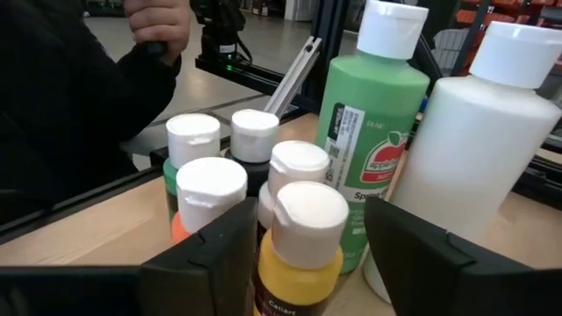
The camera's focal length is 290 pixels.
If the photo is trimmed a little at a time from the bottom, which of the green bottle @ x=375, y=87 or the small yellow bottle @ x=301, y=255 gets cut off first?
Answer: the small yellow bottle
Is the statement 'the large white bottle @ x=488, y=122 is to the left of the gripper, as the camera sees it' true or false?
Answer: false
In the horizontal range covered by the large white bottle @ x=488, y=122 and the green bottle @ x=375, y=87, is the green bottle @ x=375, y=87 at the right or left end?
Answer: left
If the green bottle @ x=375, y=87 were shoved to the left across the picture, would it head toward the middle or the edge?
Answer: the middle
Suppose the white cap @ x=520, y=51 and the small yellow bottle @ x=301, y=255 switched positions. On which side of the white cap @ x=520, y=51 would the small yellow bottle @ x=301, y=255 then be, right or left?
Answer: right
